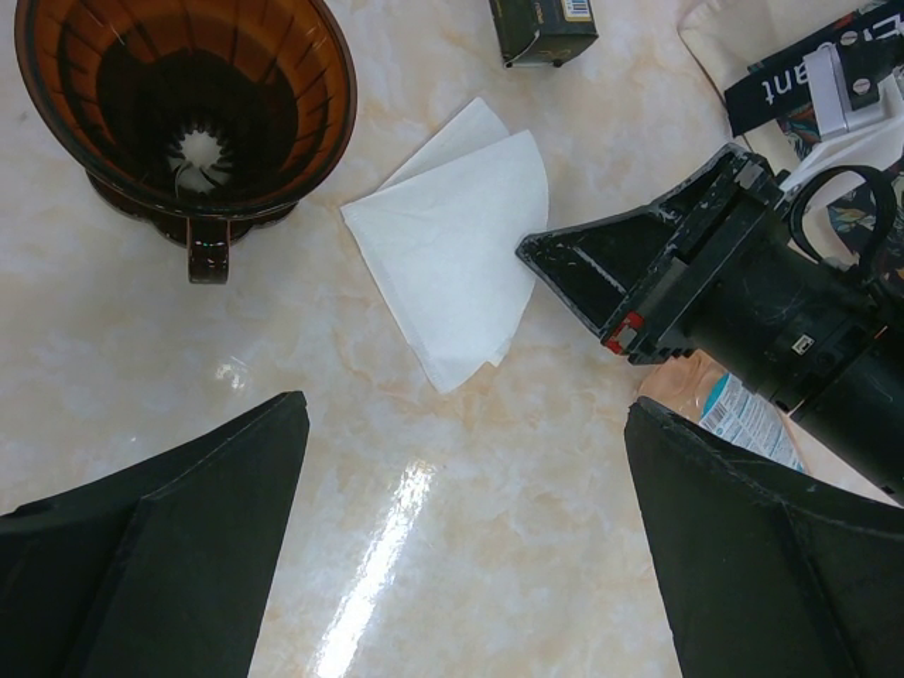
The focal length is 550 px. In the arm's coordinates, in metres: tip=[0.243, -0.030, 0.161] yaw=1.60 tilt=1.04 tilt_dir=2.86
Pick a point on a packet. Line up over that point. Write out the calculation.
Packet: pixel (728, 411)
Going straight down, the gripper lands at: (328, 401)
Offset right in the picture ≈ 0.233 m
Offset up in the picture ≈ -0.007 m
Picture right, in the arm's axes = (cos(yaw), sin(yaw)) = (cos(1.60), sin(1.60)) = (-0.029, 1.000)
Picture up, in the arm's axes = (-sin(yaw), cos(yaw)) = (-1.000, -0.029)
Move = offset right · picture right + offset up · picture up = 0.233 · (-0.029, 1.000) + (-0.007) · (-1.000, -0.029) = (0.000, 0.233) m
New position = tip + move = (0.243, -0.030) + (0.000, 0.233) = (0.243, 0.203) m
Distance to move = √(0.000² + 0.233²) = 0.233 m
Lined up already (within 0.02 m)? 0.233 ≥ 0.02, so no
